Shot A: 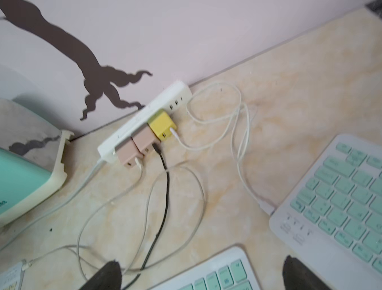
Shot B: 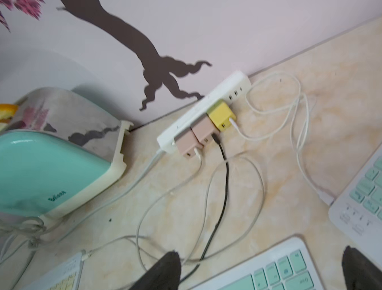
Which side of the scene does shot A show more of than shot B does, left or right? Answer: Right
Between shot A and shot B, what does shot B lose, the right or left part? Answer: Right
